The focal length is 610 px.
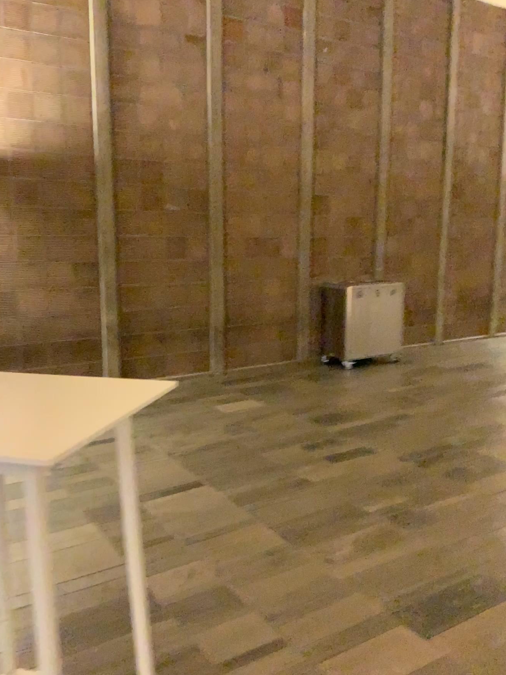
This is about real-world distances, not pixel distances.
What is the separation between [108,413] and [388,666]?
158 centimetres

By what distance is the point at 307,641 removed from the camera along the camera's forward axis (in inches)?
93.5

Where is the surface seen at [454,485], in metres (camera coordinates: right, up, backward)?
(1.29, -0.95, -3.89)

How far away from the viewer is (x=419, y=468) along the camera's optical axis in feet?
13.7

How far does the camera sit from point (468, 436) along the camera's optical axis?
187 inches

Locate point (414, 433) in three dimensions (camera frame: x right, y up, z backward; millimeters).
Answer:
(1278, -765, -4821)

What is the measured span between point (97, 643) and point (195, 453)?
2.12 meters

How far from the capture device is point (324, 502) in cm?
364

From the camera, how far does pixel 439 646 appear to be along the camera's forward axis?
2.34m

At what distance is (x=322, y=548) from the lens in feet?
10.1

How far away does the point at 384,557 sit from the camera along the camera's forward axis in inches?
118

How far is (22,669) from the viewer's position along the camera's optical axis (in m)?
1.84

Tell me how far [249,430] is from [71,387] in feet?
11.4

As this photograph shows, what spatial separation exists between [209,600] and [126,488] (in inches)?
50.6

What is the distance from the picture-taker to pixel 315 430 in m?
4.94

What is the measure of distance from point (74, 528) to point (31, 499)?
225 centimetres

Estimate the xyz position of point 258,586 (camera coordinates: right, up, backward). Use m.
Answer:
(0.03, -1.12, -2.75)
